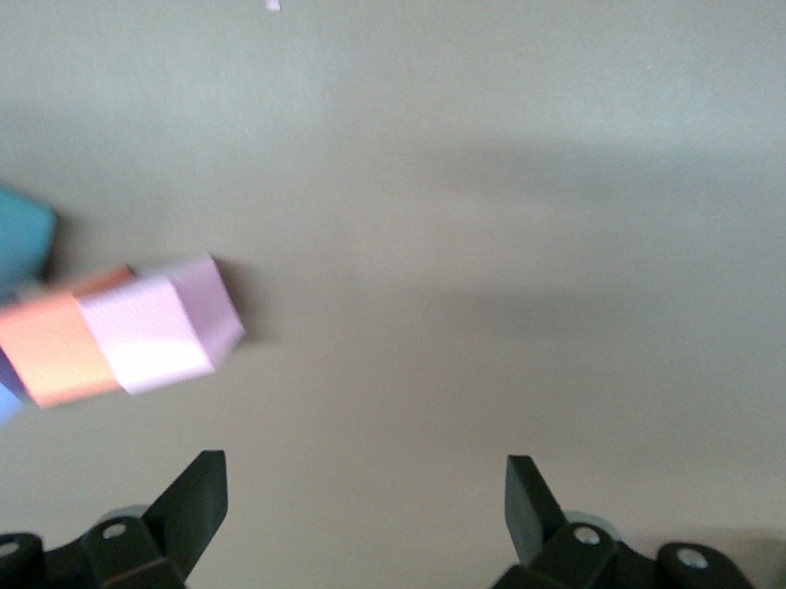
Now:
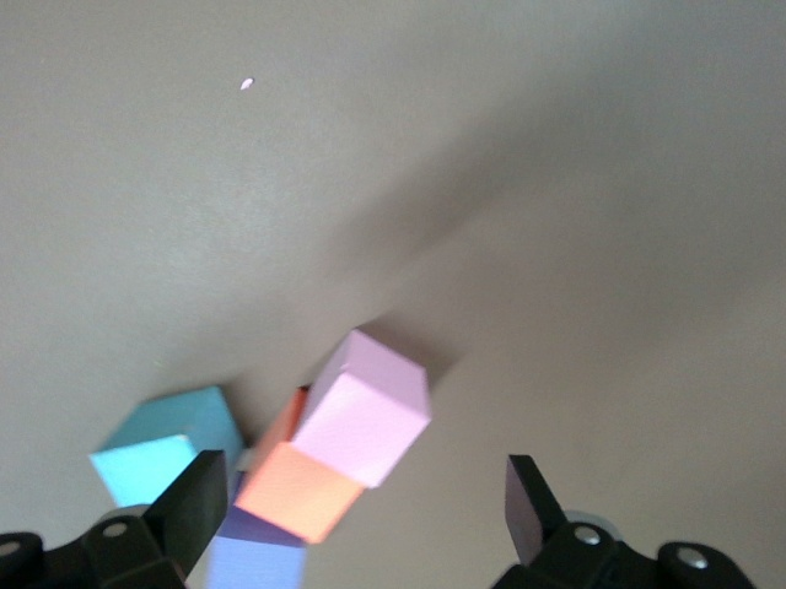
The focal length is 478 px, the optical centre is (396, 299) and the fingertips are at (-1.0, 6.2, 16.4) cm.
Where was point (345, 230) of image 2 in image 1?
[263, 176]
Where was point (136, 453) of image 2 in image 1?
out of view
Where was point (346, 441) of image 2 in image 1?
[131, 337]
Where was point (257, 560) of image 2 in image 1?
out of view
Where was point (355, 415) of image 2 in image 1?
[155, 323]
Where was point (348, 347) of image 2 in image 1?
[192, 265]
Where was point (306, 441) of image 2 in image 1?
[96, 313]
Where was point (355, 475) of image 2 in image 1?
[116, 371]
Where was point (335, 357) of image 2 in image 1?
[177, 265]
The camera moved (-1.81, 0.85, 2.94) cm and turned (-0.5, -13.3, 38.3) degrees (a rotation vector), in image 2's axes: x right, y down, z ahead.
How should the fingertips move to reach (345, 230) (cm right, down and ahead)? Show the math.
Match in image 1: (263, 176)
Lens distortion: small
With the camera's turn undone = (263, 176) rotated by (0.5, 13.3, -38.3) degrees = (324, 247)
Shift in x = 324 - 345 = -21 px
Pixels from centre = 324 - 396 = -72 px
Depth = (focal length * move right - pixels from centre * move ahead) / shift = (478 * (-1.81) - (-72) * 2.94) / (-21) = (-865.18 - (-211.68)) / (-21) = -653.5 / (-21) = 31.1 cm
Right of the camera = (x - centre x) * depth / focal length = (345 - 396) * 31.1 / 478 = -3.3 cm
Down from the camera = (y - centre y) * depth / focal length = (230 - 299) * 31.1 / 478 = -4.5 cm
Offset = (right, down, depth) - fingertips = (-3.3, -4.5, 31.1) - (-1.0, 6.2, 16.4) = (-2.3, -10.7, 14.7) cm
Between the fingers? no
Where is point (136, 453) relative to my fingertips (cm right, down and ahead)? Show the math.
Match in image 1: out of view, so can't triangulate
Estimated depth: about 28.7 cm
Right of the camera: about -15.8 cm
Down from the camera: about 9.3 cm
Offset = (right, down, depth) - fingertips = (-15.8, 9.3, 28.7) - (-1.0, 6.2, 16.4) = (-14.8, 3.1, 12.3) cm
Between the fingers? no
